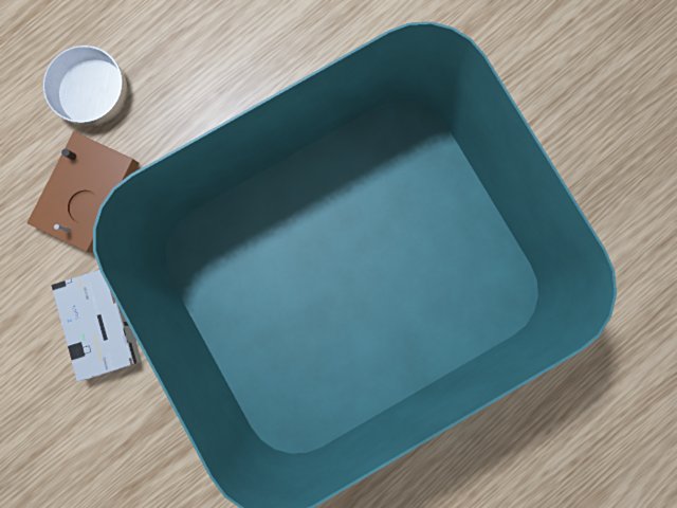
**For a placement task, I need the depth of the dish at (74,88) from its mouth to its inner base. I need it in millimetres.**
24 millimeters

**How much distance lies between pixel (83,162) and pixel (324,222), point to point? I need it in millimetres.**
254 millimeters

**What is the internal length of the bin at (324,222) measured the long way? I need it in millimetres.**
328 millimeters

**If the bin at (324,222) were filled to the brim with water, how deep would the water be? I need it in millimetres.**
164 millimeters

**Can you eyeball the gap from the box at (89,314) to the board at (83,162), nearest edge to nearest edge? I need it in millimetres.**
22 millimeters

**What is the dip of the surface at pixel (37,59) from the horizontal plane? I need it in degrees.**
0 deg

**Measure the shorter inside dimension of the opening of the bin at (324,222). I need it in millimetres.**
275 millimeters

